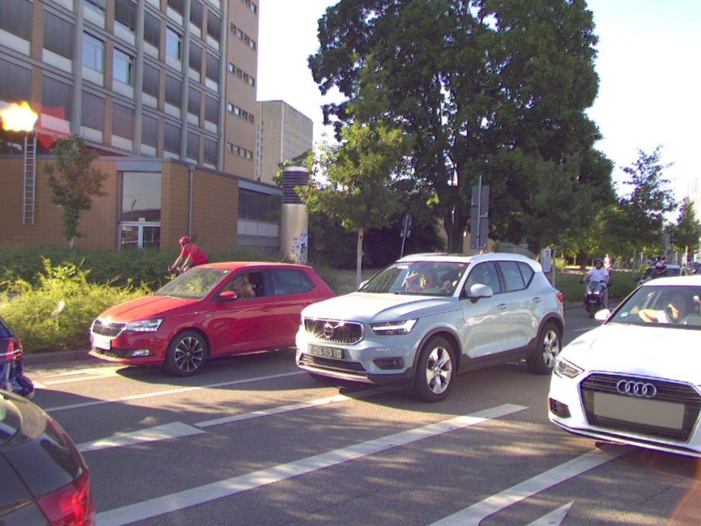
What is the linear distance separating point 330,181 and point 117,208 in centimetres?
1506

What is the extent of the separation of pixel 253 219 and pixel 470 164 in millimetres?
11674

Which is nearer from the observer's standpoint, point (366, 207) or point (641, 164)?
point (366, 207)

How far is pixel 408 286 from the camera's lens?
7.99 m

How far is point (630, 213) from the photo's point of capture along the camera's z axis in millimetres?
34422

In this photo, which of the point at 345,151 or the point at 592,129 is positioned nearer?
the point at 345,151

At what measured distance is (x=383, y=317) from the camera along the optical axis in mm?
6949

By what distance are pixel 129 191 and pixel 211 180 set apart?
12.6ft

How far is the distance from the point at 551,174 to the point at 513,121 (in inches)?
310

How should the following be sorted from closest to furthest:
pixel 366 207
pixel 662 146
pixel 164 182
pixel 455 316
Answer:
1. pixel 455 316
2. pixel 366 207
3. pixel 164 182
4. pixel 662 146

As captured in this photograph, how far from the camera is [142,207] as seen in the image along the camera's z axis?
96.3 feet

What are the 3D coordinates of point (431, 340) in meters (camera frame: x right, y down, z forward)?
(0.86, 0.80, 7.08)

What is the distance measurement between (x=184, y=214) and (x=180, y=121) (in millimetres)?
25848

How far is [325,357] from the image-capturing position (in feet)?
24.6

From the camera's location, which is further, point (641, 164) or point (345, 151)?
point (641, 164)

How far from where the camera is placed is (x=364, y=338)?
6.97 metres

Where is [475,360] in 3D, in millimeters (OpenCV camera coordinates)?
(1456, 1095, 7754)

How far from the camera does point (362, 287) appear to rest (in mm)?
8659

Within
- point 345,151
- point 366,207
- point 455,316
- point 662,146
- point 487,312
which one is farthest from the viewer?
point 662,146

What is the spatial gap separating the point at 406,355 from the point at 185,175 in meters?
22.7

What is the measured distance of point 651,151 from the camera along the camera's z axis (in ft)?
111

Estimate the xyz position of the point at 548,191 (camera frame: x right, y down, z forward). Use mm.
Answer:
(6880, -2425, 23333)

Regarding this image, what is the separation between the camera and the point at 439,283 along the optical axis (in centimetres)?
921
